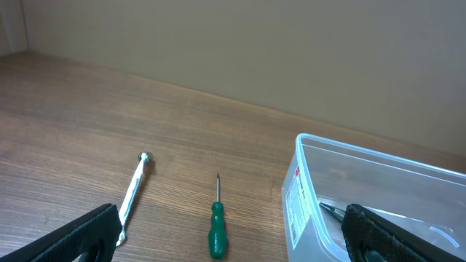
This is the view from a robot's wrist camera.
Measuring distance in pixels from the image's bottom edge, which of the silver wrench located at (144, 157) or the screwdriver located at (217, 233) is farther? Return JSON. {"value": "the silver wrench"}
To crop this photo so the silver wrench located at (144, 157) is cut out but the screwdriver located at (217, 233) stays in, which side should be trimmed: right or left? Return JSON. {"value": "left"}
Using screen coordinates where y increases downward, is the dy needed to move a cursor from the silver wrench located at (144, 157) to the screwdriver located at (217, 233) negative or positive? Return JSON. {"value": "positive"}
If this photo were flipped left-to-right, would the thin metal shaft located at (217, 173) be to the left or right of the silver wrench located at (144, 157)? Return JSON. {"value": "left"}
